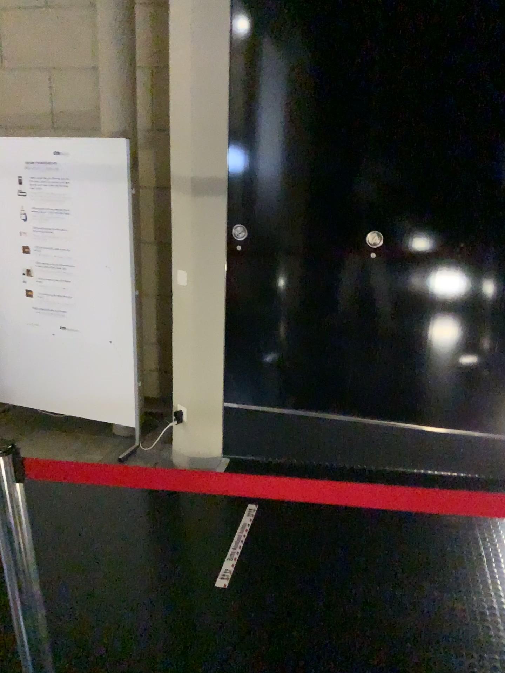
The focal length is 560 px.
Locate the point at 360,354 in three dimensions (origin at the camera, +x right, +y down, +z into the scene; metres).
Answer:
(0.57, 0.14, 2.91)

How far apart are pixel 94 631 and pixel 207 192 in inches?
80.7

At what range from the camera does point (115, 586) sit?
223cm

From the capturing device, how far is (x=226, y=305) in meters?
3.04

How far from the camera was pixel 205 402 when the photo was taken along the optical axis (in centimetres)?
323

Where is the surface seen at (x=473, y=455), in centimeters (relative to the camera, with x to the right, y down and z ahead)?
(114, 65, 287)

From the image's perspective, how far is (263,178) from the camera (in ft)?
9.22

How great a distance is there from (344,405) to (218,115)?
163 centimetres

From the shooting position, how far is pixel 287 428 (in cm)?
309

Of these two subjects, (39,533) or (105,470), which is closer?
(105,470)

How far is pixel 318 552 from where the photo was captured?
7.89ft

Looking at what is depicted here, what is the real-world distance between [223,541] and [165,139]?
7.13 feet

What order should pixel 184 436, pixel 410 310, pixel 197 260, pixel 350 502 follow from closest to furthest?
pixel 350 502, pixel 410 310, pixel 197 260, pixel 184 436

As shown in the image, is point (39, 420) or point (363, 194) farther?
point (39, 420)

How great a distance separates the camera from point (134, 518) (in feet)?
8.69

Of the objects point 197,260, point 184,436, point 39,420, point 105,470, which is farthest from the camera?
point 39,420

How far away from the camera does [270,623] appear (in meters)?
2.03

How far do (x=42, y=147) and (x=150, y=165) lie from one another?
0.68 meters

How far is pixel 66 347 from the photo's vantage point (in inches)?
147

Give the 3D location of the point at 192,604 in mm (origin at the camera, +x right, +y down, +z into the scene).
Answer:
(-227, 1055, 2131)

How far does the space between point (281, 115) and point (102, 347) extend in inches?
72.4

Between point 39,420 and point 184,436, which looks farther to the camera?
point 39,420

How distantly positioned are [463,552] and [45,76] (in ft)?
13.2
